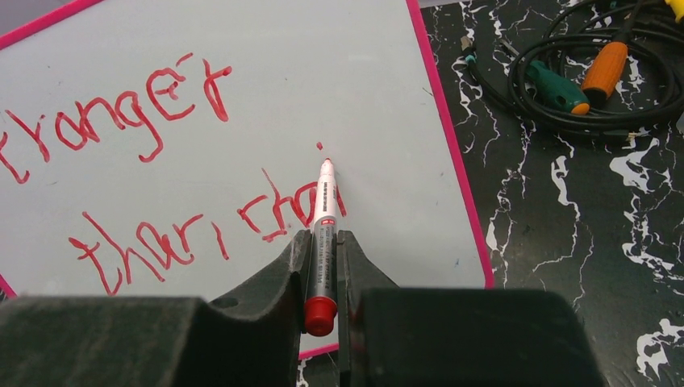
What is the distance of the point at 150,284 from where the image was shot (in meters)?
0.262

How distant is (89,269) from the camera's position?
26.0 cm

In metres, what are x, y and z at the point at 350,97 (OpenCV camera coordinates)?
(0.005, -0.060, 0.212)

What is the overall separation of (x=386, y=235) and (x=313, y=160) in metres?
0.071

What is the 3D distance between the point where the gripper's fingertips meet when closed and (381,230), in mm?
95

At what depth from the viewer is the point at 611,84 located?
0.323 m

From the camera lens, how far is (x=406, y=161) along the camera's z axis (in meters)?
0.222

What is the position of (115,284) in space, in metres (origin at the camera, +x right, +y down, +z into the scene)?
(-0.172, 0.066, 0.264)

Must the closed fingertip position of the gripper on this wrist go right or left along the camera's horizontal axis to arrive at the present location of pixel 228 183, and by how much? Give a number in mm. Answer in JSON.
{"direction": "left", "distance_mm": 68}

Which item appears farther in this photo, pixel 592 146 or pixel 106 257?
pixel 592 146

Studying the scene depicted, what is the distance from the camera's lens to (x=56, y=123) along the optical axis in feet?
0.741

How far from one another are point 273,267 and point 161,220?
0.180m

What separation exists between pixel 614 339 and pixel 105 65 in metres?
0.379

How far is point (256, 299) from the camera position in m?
0.075

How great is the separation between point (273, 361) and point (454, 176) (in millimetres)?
187

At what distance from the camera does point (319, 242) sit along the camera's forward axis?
0.135 metres

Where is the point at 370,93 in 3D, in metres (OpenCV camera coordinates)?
(0.017, -0.062, 0.210)

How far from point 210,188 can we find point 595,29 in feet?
1.410

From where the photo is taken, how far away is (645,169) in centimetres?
29.0

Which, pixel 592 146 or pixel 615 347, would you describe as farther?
pixel 592 146

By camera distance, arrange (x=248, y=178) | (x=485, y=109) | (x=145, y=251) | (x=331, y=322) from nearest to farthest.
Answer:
(x=331, y=322) → (x=248, y=178) → (x=145, y=251) → (x=485, y=109)

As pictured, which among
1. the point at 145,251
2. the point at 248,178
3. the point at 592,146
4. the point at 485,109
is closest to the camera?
the point at 248,178

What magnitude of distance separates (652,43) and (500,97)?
0.523 feet

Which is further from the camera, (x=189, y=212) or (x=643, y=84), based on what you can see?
(x=643, y=84)

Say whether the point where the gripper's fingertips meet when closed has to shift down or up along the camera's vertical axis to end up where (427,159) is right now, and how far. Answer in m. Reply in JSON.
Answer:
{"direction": "up", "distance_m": 0.041}

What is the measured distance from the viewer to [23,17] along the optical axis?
0.632 m

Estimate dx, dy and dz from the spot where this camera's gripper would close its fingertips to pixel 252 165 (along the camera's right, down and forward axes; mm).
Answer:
(-51, -38, 79)
